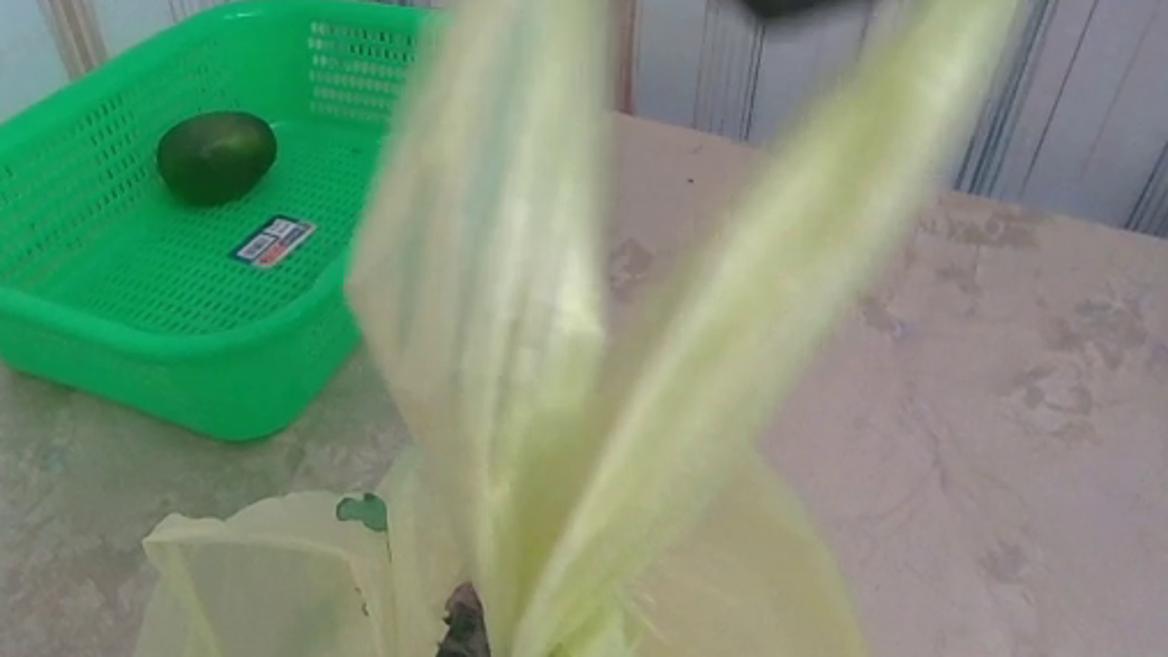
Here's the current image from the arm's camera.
Now find how far the dark green fruit seen at <215, 157> is from the green basket seen at <102, 287>. Somewhere around 11cm.
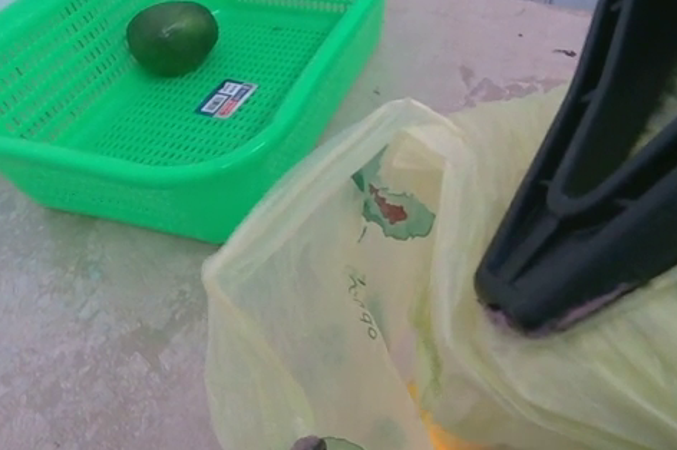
Now find how far the dark green fruit seen at <171, 36> is from the green basket seen at <95, 136>. Somewhere around 11cm.
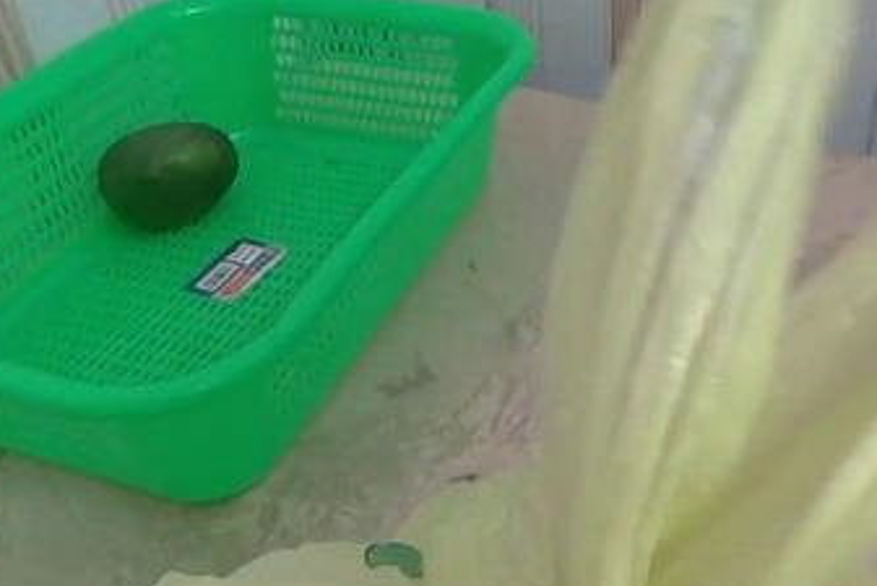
Now find how far the green basket seen at <40, 329> is from the dark green fruit seen at <165, 173>. Somewhere around 11cm.
